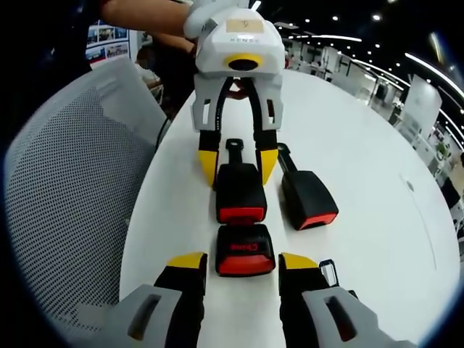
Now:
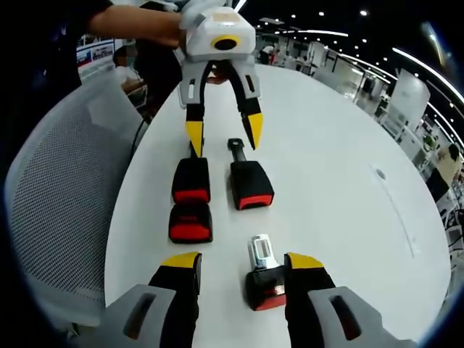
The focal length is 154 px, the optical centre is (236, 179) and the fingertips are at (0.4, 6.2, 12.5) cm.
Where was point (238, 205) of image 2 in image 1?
[298, 225]
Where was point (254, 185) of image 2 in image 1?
[315, 202]
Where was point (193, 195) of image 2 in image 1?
[245, 213]
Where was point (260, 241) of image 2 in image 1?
[329, 267]
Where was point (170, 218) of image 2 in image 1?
[217, 246]
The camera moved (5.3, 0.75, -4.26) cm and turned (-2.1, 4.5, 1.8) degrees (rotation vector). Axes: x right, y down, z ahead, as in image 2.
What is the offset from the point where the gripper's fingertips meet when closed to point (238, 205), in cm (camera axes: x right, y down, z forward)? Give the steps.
Same point in image 1: (298, 225)
Lens distortion: too large to triangulate
Depth: about 19.9 cm
Right of the camera = (x - centre x) * depth / focal length = (238 - 236) * 19.9 / 154 = 0.3 cm
Down from the camera = (y - centre y) * depth / focal length = (205 - 179) * 19.9 / 154 = 3.4 cm
From the fingertips = (right, down, depth) - fingertips = (0.3, 3.4, 19.9) - (0.4, 6.2, 12.5) = (-0.1, -2.8, 7.4) cm
Would closing now pinch that exact spot? no
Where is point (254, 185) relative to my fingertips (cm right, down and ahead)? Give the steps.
Same point in image 1: (315, 202)
Lens distortion: too large to triangulate
Depth: about 19.8 cm
Right of the camera = (x - centre x) * depth / focal length = (254 - 236) * 19.8 / 154 = 2.3 cm
Down from the camera = (y - centre y) * depth / focal length = (185 - 179) * 19.8 / 154 = 0.8 cm
From the fingertips = (right, down, depth) - fingertips = (2.3, 0.8, 19.8) - (0.4, 6.2, 12.5) = (1.9, -5.4, 7.3) cm
Would closing now pinch that exact spot? no
